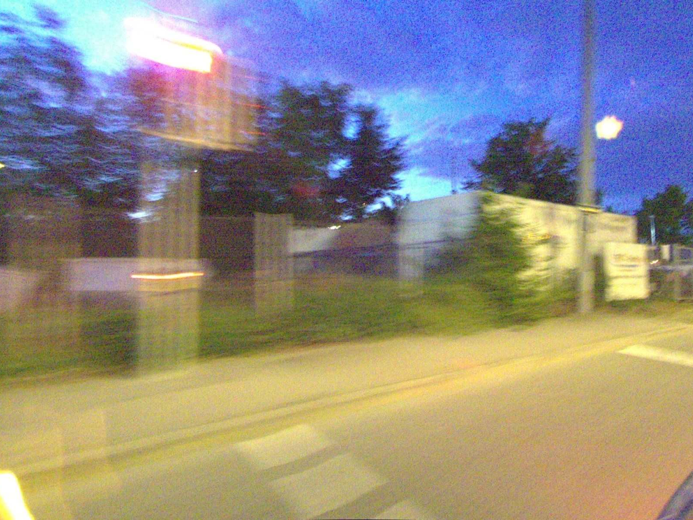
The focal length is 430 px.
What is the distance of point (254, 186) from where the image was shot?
15.5m

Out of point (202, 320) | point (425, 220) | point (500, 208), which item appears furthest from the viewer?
point (425, 220)

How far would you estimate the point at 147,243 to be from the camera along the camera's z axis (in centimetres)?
1769

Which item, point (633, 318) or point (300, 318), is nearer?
point (300, 318)

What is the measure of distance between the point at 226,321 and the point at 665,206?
49853mm

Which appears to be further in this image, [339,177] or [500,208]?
[339,177]

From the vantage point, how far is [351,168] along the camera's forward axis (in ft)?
66.1

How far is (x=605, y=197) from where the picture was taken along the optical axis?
34.2m

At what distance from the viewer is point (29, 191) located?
39.6 ft

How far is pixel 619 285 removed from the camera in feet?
38.1

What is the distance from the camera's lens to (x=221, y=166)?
54.2ft

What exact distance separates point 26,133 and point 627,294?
17839 millimetres

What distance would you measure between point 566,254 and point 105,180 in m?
13.6

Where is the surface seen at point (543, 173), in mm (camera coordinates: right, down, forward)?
(12507, -5295, 26732)

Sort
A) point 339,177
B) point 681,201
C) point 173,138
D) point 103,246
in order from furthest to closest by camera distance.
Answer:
point 681,201
point 339,177
point 103,246
point 173,138

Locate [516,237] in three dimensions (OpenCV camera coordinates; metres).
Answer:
(3.48, -0.44, 8.67)

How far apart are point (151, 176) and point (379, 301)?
12084 millimetres

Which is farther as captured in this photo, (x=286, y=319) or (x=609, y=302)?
(x=609, y=302)

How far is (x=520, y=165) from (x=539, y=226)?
2078cm

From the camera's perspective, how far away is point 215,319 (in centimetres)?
565

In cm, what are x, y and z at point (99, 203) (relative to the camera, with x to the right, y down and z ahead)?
(-791, -173, 1411)

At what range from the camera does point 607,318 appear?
9168 millimetres

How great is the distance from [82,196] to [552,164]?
2801cm
